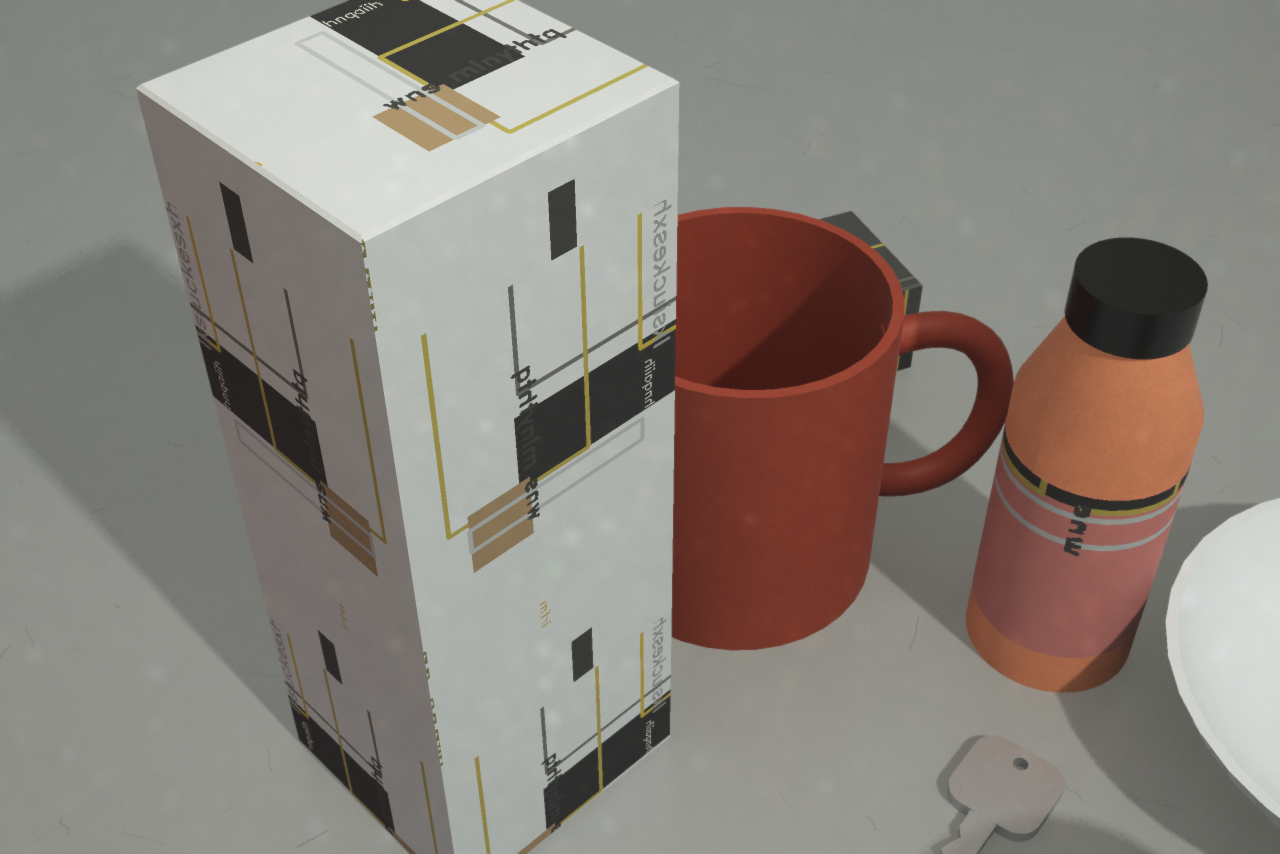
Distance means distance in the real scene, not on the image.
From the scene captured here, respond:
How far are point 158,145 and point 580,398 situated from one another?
3.64 inches

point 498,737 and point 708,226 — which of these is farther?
point 708,226

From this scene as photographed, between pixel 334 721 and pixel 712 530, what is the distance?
10.7 centimetres

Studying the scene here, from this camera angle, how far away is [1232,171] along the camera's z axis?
617 mm

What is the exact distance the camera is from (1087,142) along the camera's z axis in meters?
0.633

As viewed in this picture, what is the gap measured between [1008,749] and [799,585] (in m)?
0.069

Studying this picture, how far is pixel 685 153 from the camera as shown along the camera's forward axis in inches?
24.74

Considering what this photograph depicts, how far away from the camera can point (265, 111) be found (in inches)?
10.74

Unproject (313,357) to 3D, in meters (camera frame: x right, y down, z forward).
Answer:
(-0.059, -0.013, 0.280)

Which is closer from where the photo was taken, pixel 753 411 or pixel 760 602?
pixel 753 411

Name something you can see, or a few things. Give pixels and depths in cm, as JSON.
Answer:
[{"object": "key", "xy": [1001, 794], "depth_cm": 39.6}, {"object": "bottle", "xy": [1090, 470], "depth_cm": 37.0}]

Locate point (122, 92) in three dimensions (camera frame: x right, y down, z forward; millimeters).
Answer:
(-223, -144, 667)

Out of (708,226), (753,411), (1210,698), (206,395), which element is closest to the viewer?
(753,411)

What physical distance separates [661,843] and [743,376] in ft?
0.484

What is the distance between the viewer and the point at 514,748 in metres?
0.357

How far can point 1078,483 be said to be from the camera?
1.226 ft

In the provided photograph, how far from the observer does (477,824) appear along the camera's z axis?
0.362m

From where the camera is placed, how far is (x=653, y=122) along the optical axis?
0.282 m
